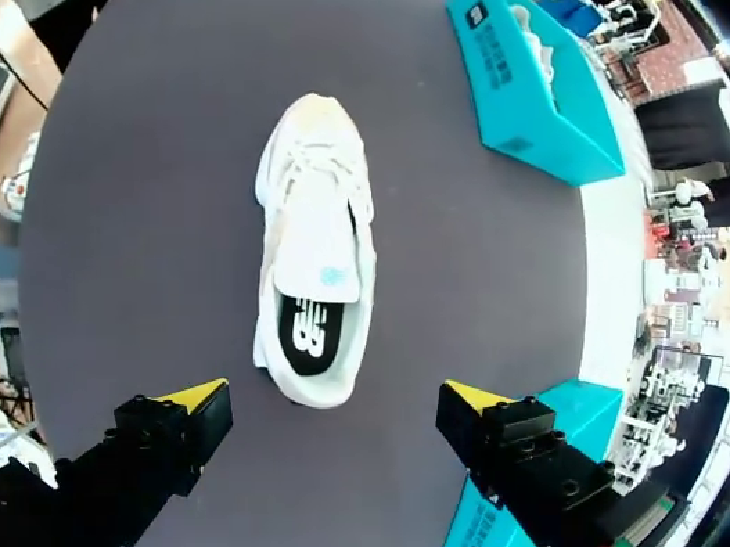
As seen in the frame, should the shoe at (312, 177) be carried up or down to reach the tongue at (315, 263)?
Down

Looking at the gripper camera image, is the tongue at (315, 263) narrower than 32 mm? Write 1 for yes and 0 for no.
0

